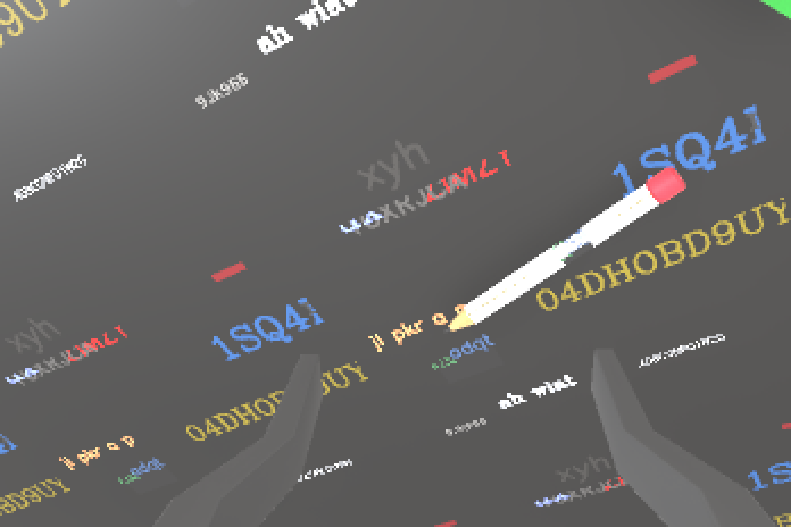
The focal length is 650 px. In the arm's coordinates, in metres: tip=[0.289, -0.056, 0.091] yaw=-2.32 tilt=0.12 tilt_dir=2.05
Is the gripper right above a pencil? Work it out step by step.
Pencil: at (571, 246)
Where the gripper would land: (461, 245)
Gap right in the picture: about 0.036 m
Gap up in the picture: about 0.005 m
Picture right, in the arm's axes = (cos(yaw), sin(yaw)) = (cos(-2.32), sin(-2.32)) = (-0.681, -0.732)
Picture up, in the arm's axes = (-sin(yaw), cos(yaw)) = (0.732, -0.681)
Move = gap right * picture right + gap up * picture up = 0.036 * (-0.681, -0.732) + 0.005 * (0.732, -0.681) = (-0.021, -0.030) m
Goal = tip + move = (0.289, -0.056) + (-0.021, -0.030) = (0.268, -0.086) m
Distance to move = sqrt((-0.021)^2 + (-0.030)^2) = 0.037 m
Lined up (within 0.02 m)? 0.037 >= 0.02, so no
